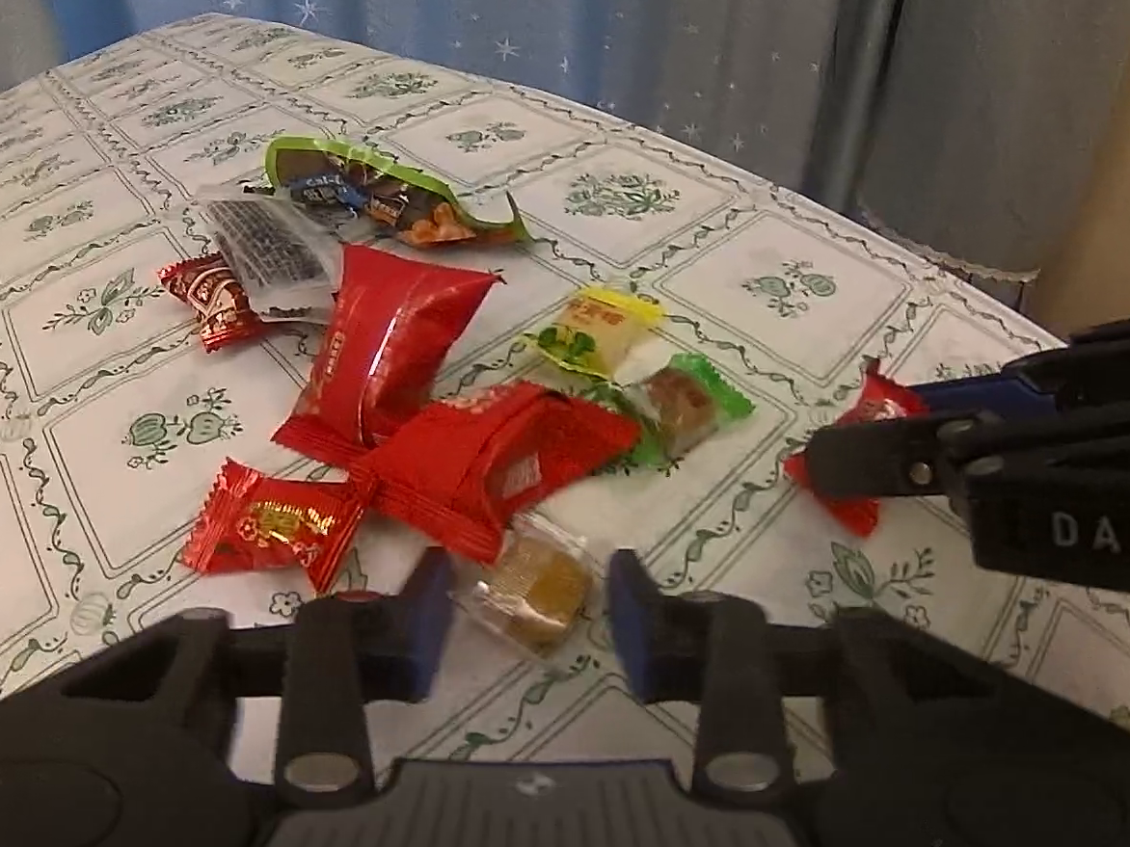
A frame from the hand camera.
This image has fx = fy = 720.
Query: Asked which side of the green-wrapped brown candy at x=675, y=405 the small red gold-printed candy at x=275, y=530 is on, which answer would be the truth, left or right?
Result: left
Query: Horizontally speaking, is the yellow-wrapped candy at x=598, y=328 between the small red gold-printed candy at x=275, y=530 and the left edge of the image?
Result: no
Query: Would shifting the large red packet at x=501, y=463 to the right, in the camera's view, reduce its clearance from the green-wrapped brown candy at x=675, y=405?
Result: yes
Query: Which has less clearance from the photo's bottom edge, the small red gold-printed candy at x=275, y=530 or the yellow-wrapped candy at x=598, y=328?
Result: the small red gold-printed candy
